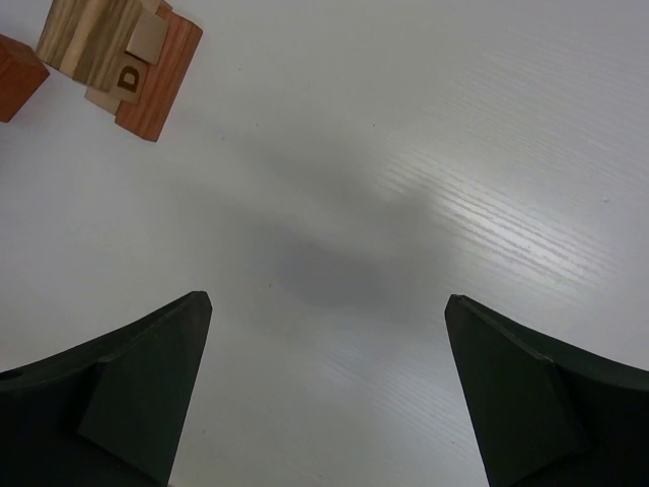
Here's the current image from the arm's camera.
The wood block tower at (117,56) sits 25.1 centimetres from the camera.
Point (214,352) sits 31.2 centimetres from the camera.
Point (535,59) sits 24.6 centimetres from the camera.
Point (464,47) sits 25.3 centimetres from the camera.
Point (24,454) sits 6.2 centimetres from the camera.
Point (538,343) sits 9.6 centimetres from the camera.
